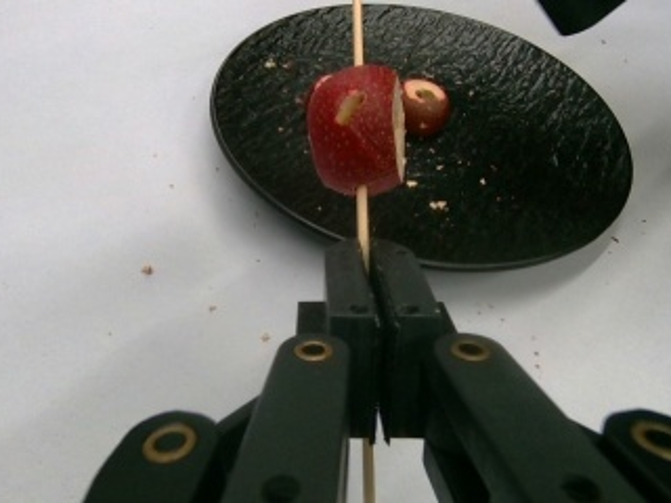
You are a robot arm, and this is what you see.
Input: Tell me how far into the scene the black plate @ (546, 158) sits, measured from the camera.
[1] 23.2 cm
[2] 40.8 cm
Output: [1]
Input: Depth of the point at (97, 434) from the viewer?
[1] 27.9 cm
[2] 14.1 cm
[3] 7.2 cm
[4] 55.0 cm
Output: [2]
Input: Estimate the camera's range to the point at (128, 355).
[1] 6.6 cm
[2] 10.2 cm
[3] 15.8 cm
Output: [3]
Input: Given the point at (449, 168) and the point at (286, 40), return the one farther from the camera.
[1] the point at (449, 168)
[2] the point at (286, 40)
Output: [2]
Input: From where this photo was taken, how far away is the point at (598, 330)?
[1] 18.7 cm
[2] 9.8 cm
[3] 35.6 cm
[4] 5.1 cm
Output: [1]
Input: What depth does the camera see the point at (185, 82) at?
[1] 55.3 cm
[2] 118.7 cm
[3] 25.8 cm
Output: [3]
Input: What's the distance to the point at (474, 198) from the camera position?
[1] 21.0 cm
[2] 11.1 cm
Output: [1]
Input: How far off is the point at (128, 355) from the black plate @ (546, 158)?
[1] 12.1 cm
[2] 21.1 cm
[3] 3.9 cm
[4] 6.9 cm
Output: [2]
